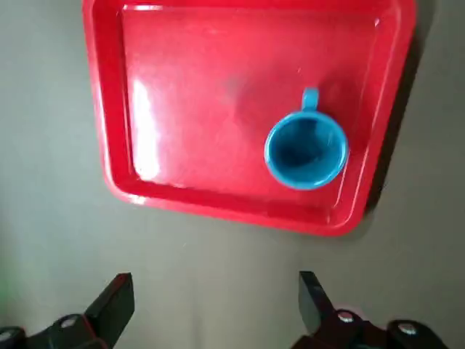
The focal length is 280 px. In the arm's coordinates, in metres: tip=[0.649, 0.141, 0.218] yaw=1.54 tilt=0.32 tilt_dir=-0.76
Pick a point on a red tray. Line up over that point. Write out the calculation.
Red tray: pixel (219, 211)
Spot straight below the gripper: (263, 161)
Error right in the picture ≈ -0.053 m
Error up in the picture ≈ -0.063 m
Picture right, in the arm's axes = (cos(yaw), sin(yaw)) = (cos(1.54), sin(1.54)) = (0.031, 1.000)
Picture up, in the arm's axes = (-sin(yaw), cos(yaw)) = (-1.000, 0.031)
Move = error right × picture right + error up × picture up = -0.053 × (0.031, 1.000) + (-0.063) × (-1.000, 0.031) = (0.061, -0.055) m
Target = tip + move = (0.649, 0.141) + (0.061, -0.055) = (0.710, 0.086) m
Distance to move = √(0.061² + (-0.055)²) = 0.082 m
Already lined up (within 0.02 m)? 0.082 ≥ 0.02, so no
